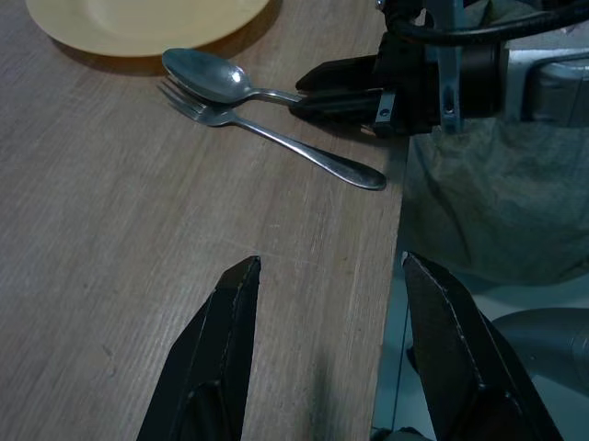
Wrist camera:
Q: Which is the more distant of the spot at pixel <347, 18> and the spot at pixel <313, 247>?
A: the spot at pixel <347, 18>
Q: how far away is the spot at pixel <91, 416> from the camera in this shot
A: approx. 17.0 centimeters
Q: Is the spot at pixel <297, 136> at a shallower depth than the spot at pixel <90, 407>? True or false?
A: false
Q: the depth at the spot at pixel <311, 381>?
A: approx. 18.0 centimeters
